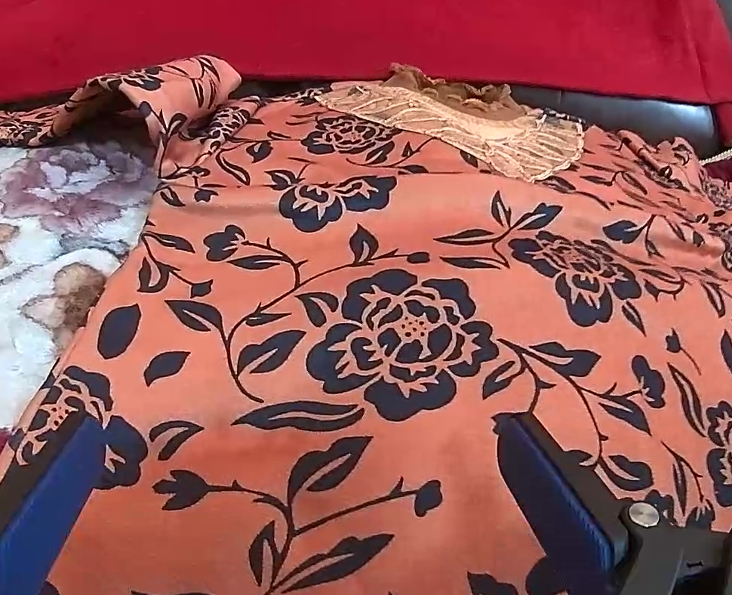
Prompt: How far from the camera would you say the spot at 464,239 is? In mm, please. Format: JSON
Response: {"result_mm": 229}

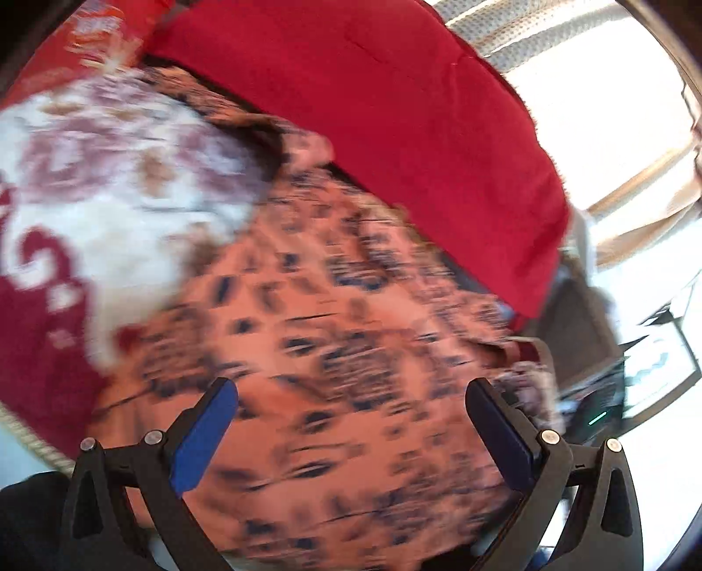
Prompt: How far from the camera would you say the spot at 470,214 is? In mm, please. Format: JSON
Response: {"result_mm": 554}

